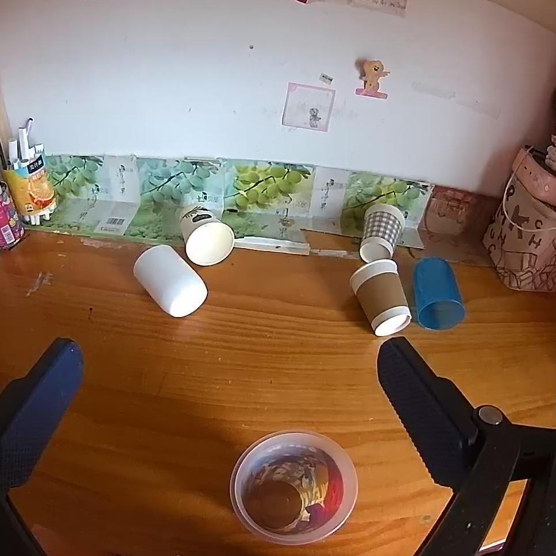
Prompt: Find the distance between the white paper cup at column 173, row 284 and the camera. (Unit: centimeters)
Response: ~43.2 cm

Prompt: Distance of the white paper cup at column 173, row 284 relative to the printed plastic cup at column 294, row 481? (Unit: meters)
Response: ~0.269 m

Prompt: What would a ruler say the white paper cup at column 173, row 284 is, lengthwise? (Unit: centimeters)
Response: ~10.3 cm

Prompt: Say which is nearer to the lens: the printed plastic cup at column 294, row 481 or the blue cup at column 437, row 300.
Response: the printed plastic cup

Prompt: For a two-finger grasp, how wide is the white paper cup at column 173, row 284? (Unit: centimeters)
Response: ~6.3 cm

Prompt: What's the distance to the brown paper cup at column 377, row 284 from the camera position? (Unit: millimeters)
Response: ~425 mm

